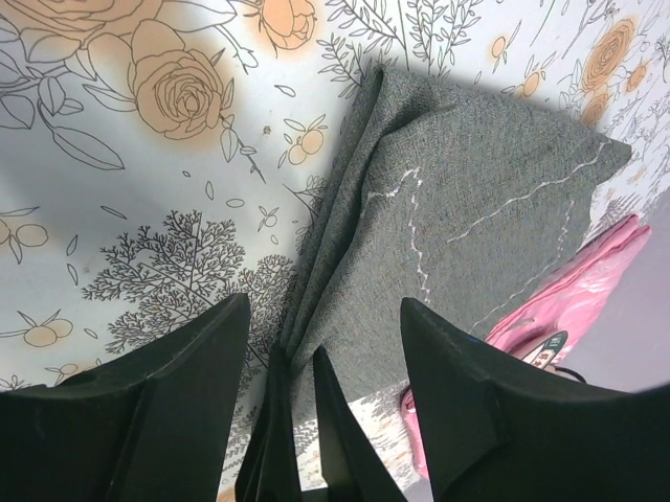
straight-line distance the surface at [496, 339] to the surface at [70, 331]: 42 cm
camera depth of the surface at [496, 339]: 46 cm
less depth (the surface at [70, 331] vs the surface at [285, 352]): the surface at [70, 331]
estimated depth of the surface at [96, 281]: 14 cm
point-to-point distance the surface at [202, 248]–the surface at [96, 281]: 4 cm
